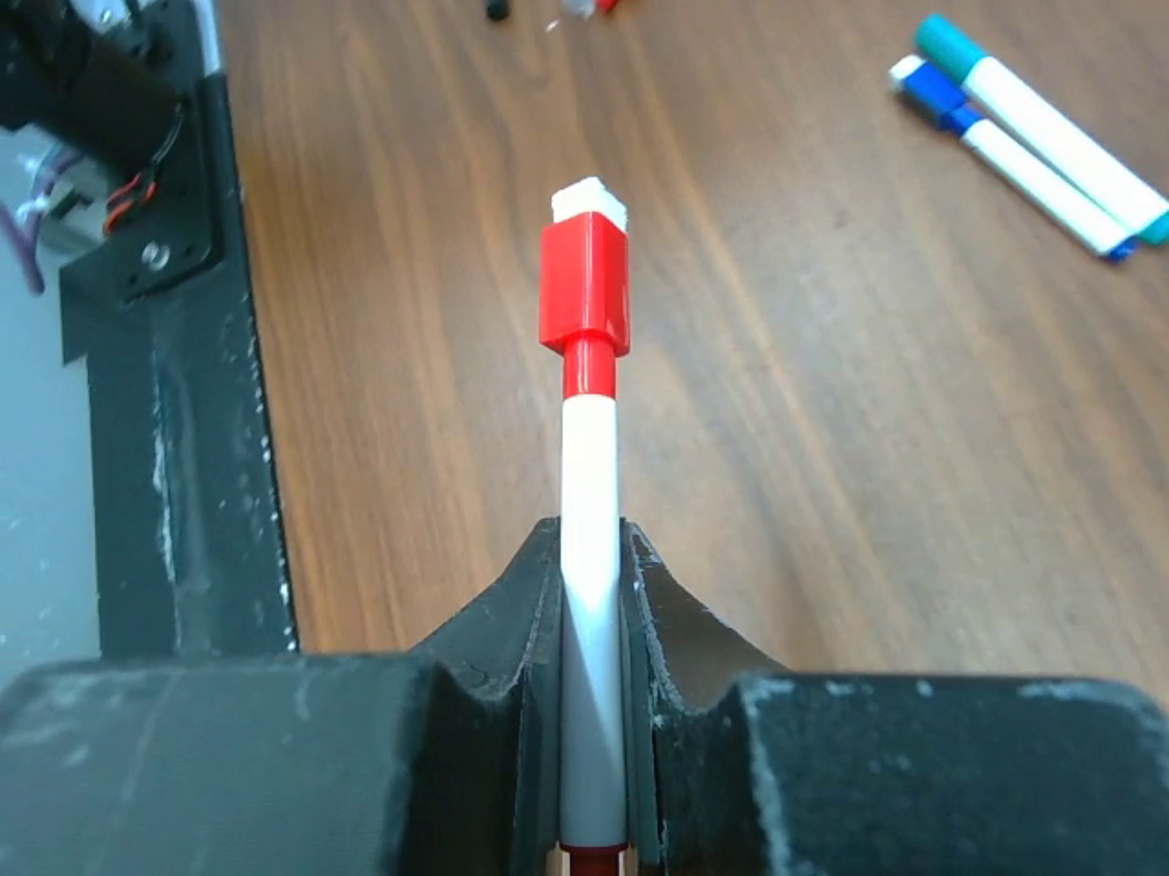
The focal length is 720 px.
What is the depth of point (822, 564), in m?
0.259
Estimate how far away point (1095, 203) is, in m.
0.250
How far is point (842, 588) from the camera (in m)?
0.255
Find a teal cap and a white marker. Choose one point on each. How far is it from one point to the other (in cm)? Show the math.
Teal cap: pixel (943, 44), depth ≈ 27.3 cm
White marker: pixel (916, 77), depth ≈ 27.1 cm
Offset across the image ≈ 1.8 cm
Depth offset = 27.3 - 27.1 = 0.2 cm
Distance = √(offset across the image² + depth offset²) = √(1.8² + 0.2²) = 1.8 cm
